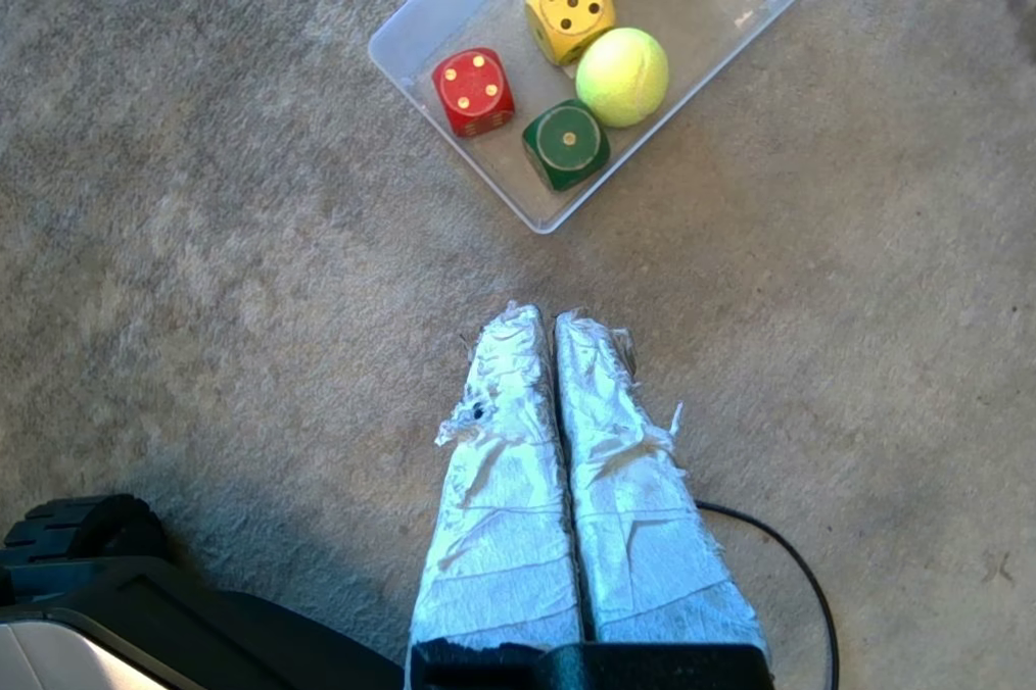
Measured across, the red die at 473,93 comes to 5 centimeters.
